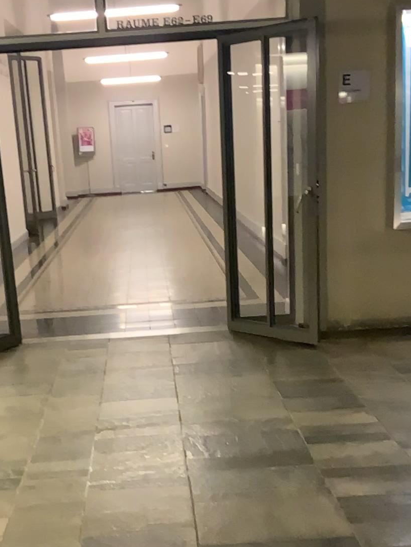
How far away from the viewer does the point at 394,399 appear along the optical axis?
4.49 metres

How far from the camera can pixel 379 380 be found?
189 inches

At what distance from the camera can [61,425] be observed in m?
4.28

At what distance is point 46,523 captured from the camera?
315 cm

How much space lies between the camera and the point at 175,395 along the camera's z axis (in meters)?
4.67

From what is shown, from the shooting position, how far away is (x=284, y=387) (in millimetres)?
4730

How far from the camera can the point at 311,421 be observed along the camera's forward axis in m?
4.19
